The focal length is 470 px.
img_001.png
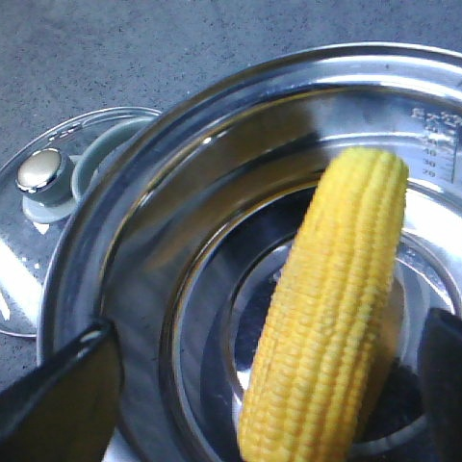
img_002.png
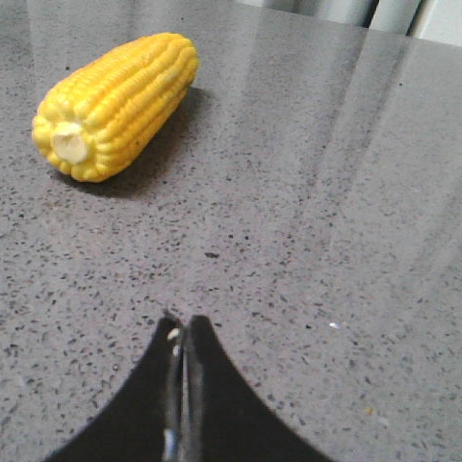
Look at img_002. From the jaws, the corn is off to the left as seen in the photo.
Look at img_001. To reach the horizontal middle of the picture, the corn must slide left.
